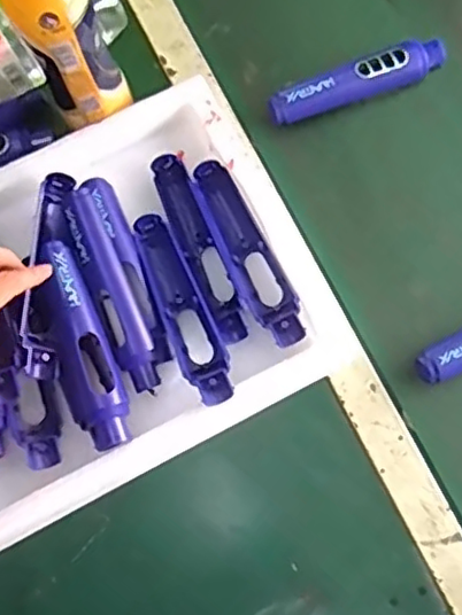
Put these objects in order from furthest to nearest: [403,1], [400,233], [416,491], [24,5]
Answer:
1. [403,1]
2. [400,233]
3. [416,491]
4. [24,5]

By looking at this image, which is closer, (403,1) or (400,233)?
(400,233)

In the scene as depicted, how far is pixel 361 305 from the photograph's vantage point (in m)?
0.623

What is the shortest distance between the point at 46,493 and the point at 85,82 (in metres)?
0.332

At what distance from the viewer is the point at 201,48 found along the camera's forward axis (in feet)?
2.319

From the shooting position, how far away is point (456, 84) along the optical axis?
678 millimetres

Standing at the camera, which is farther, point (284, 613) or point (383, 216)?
point (383, 216)

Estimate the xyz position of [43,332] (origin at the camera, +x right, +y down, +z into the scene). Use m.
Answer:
(-0.152, 0.021, 0.587)

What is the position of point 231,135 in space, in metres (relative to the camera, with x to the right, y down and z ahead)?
(0.001, -0.147, 0.628)

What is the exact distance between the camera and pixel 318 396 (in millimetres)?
598

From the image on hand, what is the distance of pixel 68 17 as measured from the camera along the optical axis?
53.0 cm

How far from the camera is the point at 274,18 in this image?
0.710 metres

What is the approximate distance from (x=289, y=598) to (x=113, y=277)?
0.982 ft

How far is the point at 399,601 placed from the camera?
54.8 cm

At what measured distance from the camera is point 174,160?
2.073ft

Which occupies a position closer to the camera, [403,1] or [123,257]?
[123,257]

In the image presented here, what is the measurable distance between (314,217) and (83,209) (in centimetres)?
20.7

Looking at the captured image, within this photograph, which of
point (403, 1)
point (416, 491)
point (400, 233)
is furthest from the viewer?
point (403, 1)

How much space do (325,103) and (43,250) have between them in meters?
0.292

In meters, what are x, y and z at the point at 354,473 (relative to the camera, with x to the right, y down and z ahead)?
(0.104, 0.140, 0.582)

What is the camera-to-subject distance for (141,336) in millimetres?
585

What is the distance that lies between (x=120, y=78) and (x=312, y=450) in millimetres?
359

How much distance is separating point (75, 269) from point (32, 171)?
11.3 centimetres
